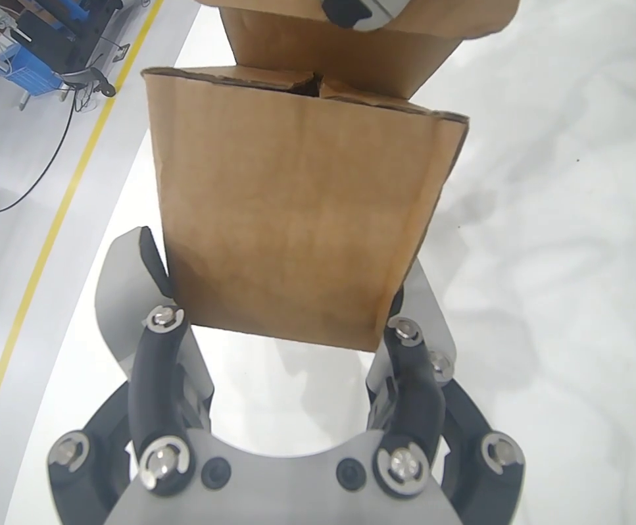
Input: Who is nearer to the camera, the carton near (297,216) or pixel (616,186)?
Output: Weighing the carton near (297,216) against pixel (616,186) for camera distance, the nearer is the carton near (297,216).
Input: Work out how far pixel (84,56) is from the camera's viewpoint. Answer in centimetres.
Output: The distance from the camera to pixel (84,56) is 167 cm.
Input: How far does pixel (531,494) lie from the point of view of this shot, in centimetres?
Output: Looking through the camera, pixel (531,494) is about 15 cm away.
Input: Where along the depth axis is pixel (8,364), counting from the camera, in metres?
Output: Looking through the camera, pixel (8,364) is about 1.34 m away.
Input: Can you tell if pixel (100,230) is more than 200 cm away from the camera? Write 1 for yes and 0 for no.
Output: 0
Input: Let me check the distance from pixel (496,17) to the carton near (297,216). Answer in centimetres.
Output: The 3D distance between pixel (496,17) and the carton near (297,216) comes to 7 cm.
